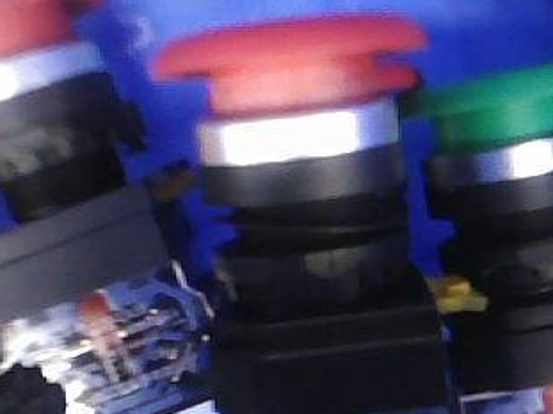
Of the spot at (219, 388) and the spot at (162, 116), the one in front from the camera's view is the spot at (219, 388).
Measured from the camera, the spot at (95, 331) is 147 mm away.
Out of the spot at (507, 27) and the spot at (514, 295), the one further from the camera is the spot at (507, 27).
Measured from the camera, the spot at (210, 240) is 164 mm away.
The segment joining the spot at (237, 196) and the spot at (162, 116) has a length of 61 mm.
